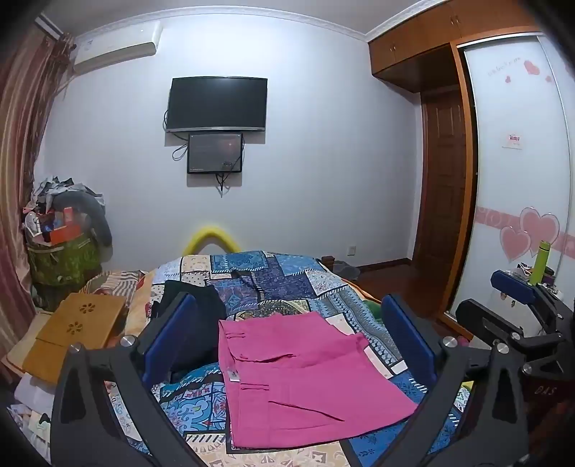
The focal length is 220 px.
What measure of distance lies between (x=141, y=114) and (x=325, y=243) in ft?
6.260

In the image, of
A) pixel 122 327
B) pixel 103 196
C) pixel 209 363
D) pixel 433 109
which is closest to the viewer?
pixel 209 363

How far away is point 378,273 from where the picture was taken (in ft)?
7.119

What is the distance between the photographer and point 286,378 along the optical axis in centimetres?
34.2

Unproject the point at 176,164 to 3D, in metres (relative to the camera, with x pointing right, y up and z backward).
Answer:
(-0.823, 0.493, -1.421)

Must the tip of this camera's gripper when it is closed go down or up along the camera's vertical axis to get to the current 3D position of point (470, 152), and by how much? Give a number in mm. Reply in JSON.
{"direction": "up", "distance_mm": 505}

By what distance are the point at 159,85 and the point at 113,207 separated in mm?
1008

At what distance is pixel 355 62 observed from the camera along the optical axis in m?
1.608

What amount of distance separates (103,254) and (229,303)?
1.455 m

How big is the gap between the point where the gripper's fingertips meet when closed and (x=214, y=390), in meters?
0.303

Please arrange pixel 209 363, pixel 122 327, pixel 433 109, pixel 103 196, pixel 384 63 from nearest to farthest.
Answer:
1. pixel 209 363
2. pixel 122 327
3. pixel 103 196
4. pixel 384 63
5. pixel 433 109

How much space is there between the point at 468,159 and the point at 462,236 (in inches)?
18.80

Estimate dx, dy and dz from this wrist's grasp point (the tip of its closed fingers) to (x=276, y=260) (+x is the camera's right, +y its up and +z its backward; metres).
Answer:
(-0.056, -0.094, -0.864)

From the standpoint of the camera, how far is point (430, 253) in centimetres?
199.3

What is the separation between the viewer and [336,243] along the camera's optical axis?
2004 mm

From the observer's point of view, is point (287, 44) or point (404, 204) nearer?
point (287, 44)

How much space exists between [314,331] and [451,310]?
4.168ft

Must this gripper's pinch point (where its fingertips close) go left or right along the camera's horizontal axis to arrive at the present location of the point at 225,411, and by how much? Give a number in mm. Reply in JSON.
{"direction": "left", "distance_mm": 92}

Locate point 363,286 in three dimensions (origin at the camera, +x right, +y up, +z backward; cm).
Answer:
(68.2, -50.5, -190.4)

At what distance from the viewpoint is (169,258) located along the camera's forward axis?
156.0cm

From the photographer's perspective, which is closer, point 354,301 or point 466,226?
point 354,301

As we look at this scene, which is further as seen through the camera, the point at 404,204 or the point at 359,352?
the point at 404,204

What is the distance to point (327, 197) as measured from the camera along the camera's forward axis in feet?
6.079

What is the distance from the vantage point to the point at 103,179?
4.068 ft

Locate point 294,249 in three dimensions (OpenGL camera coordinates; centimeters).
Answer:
(5.3, -14.8, -188.0)

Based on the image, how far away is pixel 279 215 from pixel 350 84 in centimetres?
138.9

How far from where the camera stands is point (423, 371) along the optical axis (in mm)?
68
